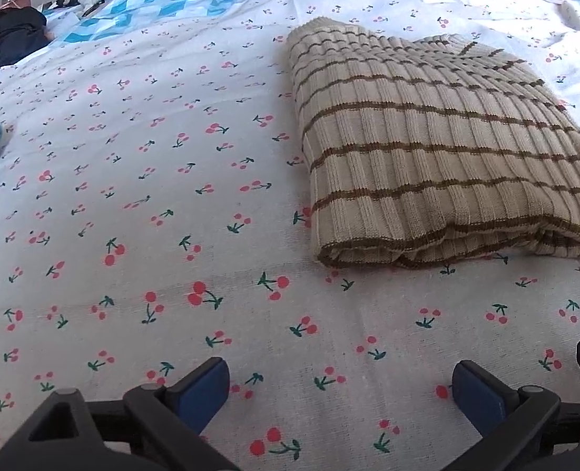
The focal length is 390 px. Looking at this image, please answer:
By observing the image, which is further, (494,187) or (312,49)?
(312,49)

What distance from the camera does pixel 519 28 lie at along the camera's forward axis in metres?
0.427

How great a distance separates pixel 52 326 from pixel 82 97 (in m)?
0.308

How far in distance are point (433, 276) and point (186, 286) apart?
0.125 meters

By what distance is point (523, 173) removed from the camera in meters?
0.180

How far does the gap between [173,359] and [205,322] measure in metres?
0.024

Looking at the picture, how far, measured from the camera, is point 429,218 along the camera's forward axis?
171 millimetres

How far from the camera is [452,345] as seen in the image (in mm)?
154

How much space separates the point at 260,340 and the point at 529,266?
0.471ft

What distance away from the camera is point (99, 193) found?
0.858 feet

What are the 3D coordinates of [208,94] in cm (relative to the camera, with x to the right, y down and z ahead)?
(-7.8, -13.1, 34.3)

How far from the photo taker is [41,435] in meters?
0.067

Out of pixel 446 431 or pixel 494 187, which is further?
pixel 494 187

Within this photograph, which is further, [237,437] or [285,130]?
[285,130]

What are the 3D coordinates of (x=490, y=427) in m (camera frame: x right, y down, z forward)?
(0.057, 0.055, 0.093)

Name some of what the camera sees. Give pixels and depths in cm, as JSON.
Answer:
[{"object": "cherry-print bedsheet", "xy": [125, 223], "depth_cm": 23.0}]

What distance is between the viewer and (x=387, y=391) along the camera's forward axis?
14.4 centimetres

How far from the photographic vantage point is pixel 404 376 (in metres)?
0.147
